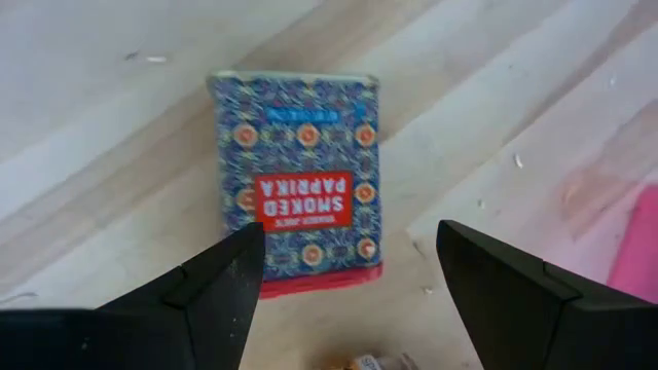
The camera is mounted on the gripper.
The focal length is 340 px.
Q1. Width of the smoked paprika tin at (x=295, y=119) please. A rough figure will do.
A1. The smoked paprika tin at (x=295, y=119): about 6 centimetres.

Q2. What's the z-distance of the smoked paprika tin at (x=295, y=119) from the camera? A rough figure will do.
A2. 13 centimetres from the camera.

